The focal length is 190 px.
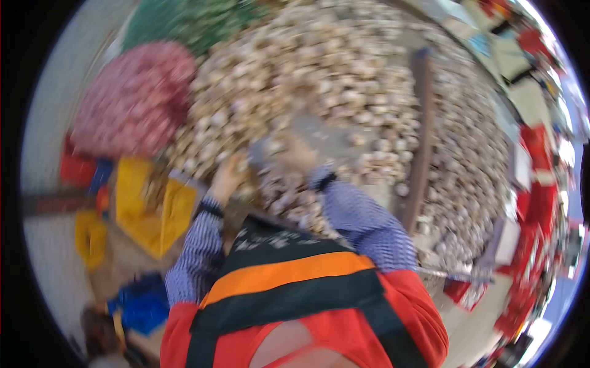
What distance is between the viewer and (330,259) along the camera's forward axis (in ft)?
0.843

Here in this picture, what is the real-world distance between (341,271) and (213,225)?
1.027ft

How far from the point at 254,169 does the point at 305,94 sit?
0.930 ft

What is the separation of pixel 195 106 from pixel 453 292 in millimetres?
2684

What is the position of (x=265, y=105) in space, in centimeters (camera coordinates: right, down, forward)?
(-13.6, -24.5, 54.5)

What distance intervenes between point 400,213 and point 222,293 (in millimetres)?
627

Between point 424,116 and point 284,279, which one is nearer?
point 284,279

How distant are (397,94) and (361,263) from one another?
59.1 cm

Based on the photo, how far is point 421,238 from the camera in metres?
0.637

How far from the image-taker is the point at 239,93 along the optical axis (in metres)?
0.474

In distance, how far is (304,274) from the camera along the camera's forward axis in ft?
0.752

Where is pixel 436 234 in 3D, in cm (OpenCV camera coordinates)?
(54.6, 21.5, 65.7)

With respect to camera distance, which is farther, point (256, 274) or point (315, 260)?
point (315, 260)

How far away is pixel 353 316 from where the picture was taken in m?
0.176

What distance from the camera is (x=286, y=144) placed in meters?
0.494

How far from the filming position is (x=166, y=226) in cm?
75.8

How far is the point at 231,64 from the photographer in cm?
42.7

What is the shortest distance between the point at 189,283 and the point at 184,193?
69.1 centimetres

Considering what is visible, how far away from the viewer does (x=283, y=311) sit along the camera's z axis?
7.28 inches

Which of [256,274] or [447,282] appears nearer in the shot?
[256,274]

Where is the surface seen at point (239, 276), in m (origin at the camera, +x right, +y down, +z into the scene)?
(-0.096, 0.127, 0.225)

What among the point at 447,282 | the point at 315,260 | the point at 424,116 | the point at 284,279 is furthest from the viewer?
the point at 447,282

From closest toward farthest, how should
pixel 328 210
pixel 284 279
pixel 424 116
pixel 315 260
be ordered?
1. pixel 284 279
2. pixel 315 260
3. pixel 328 210
4. pixel 424 116
